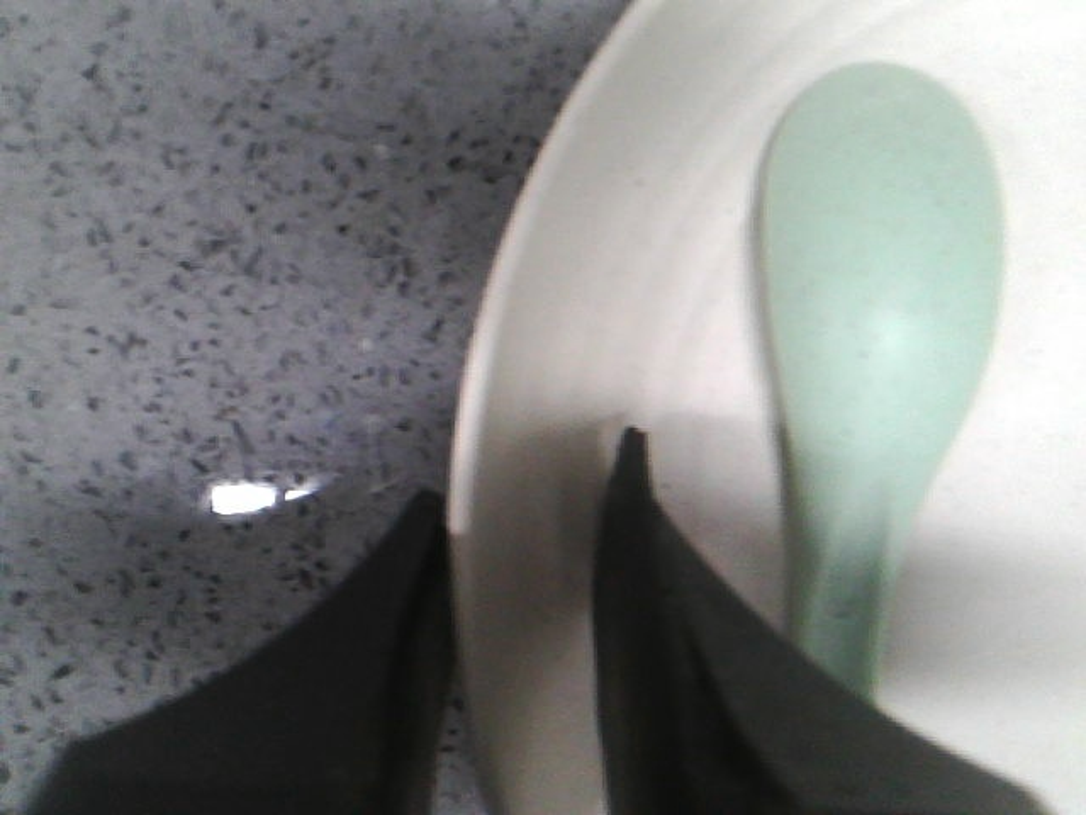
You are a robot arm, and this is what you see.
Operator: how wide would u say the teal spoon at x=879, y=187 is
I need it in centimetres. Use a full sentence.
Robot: The estimated width of the teal spoon at x=879, y=187 is 3.1 cm.
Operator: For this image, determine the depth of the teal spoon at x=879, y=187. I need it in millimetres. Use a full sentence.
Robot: The teal spoon at x=879, y=187 is at a depth of 129 mm.
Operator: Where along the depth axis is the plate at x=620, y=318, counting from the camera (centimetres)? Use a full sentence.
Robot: In this image, the depth of the plate at x=620, y=318 is roughly 12.7 cm.
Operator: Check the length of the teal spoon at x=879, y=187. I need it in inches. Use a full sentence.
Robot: The longest measurement of the teal spoon at x=879, y=187 is around 3.7 in.
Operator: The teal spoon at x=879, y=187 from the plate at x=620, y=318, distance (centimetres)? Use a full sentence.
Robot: The plate at x=620, y=318 lies at a distance from the teal spoon at x=879, y=187 of about 4.5 cm.
